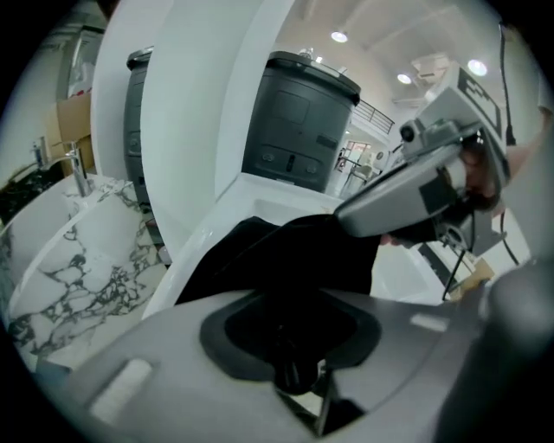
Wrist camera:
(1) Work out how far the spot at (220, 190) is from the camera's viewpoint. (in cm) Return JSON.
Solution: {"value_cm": 30.2}
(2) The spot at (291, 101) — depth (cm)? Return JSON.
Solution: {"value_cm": 46.4}
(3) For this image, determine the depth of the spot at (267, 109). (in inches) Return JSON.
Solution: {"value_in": 19.0}
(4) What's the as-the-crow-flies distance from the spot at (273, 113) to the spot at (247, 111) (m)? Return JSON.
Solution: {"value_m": 0.252}
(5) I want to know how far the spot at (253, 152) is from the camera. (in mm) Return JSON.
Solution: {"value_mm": 588}
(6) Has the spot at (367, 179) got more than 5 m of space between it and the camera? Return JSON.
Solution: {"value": false}
